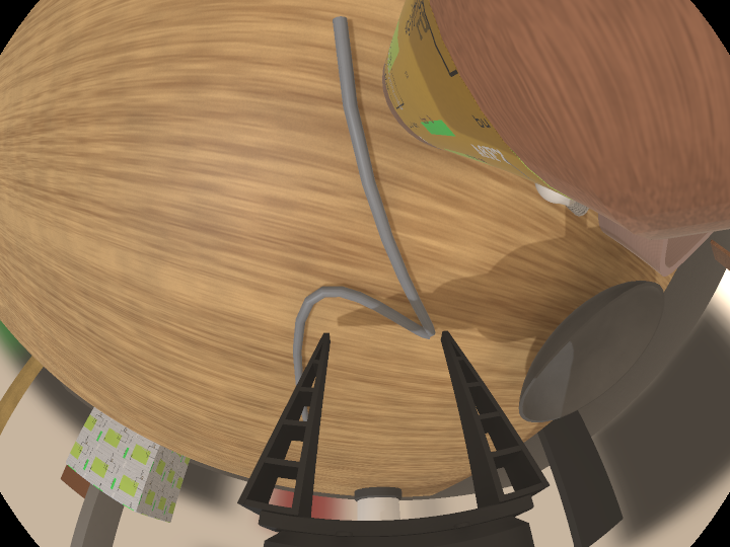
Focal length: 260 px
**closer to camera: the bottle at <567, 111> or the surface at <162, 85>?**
Going with the bottle at <567, 111>.

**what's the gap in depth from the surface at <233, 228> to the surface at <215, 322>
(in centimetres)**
About 3.3cm further away.

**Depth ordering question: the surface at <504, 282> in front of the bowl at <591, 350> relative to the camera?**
yep

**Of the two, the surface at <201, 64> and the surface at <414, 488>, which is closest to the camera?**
Going with the surface at <201, 64>.

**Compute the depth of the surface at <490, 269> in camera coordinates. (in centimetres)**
Roughly 13.7cm.

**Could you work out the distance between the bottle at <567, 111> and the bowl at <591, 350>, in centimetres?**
I get 26.9cm.

